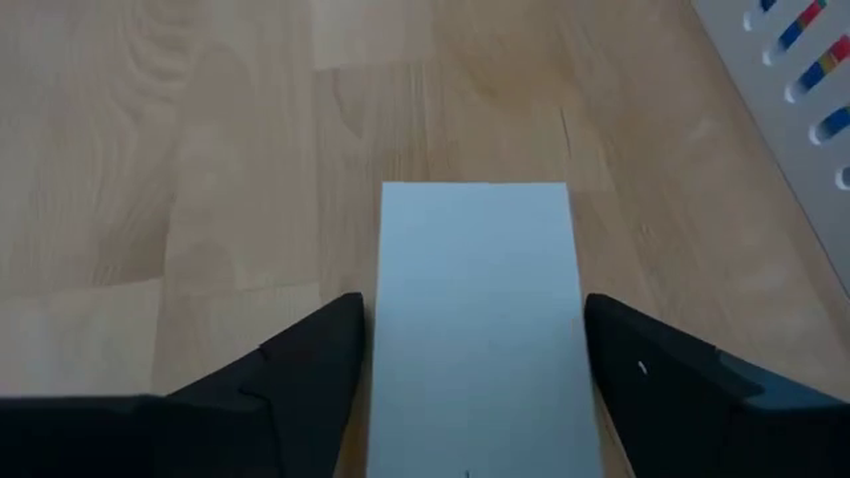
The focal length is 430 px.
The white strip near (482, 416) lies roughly 27 millimeters from the fingertips.
